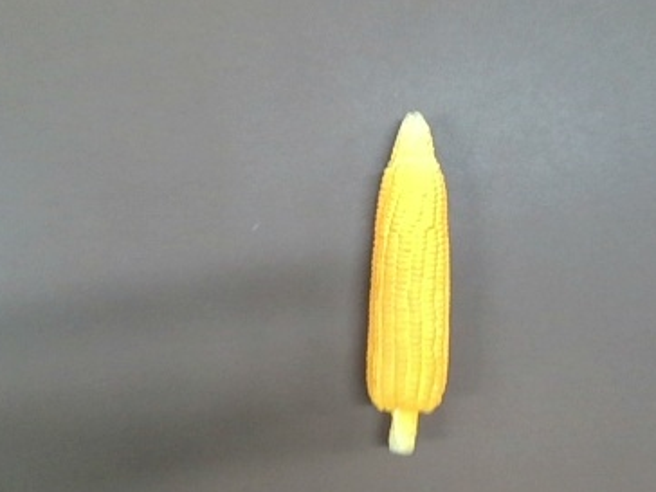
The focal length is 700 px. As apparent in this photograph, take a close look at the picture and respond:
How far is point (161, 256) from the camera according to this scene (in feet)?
1.49

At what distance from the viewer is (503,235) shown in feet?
1.44

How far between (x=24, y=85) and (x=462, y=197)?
0.28 m

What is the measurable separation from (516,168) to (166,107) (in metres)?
0.22

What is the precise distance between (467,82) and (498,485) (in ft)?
0.86

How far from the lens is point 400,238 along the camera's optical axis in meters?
0.41

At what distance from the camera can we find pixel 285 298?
45.1 centimetres

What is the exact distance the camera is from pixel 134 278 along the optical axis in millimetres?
456

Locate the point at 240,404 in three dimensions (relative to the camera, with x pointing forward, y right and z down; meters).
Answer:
(0.457, -0.057, 0.105)

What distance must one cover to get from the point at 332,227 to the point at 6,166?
210mm

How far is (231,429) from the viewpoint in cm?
45.8

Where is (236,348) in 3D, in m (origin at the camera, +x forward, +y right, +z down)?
(0.455, -0.059, 0.068)

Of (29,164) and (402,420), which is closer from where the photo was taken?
(402,420)

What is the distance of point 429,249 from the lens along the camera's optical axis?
1.329ft

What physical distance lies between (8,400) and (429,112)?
1.097ft

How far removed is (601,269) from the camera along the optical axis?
0.43 m

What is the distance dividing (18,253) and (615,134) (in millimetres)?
385

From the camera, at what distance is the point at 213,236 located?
45.1 centimetres

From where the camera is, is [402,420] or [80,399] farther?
[80,399]

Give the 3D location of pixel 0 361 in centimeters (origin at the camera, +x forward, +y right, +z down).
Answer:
(46.7, -21.6, 7.7)
